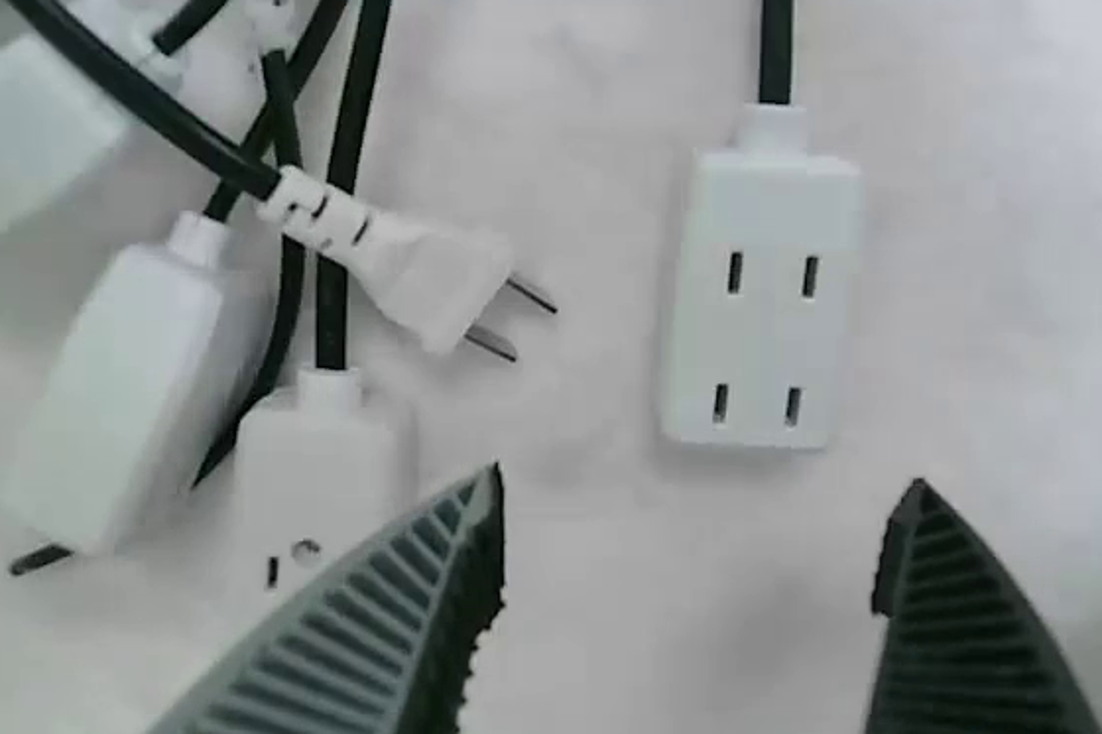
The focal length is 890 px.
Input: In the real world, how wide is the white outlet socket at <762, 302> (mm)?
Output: Close to 30 mm.
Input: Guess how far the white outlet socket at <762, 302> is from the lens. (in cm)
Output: Looks like 15.3 cm.
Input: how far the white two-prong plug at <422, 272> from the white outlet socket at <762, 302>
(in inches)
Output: I'd say 2.3 in.
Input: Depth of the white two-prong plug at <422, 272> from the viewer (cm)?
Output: Close to 14.8 cm.
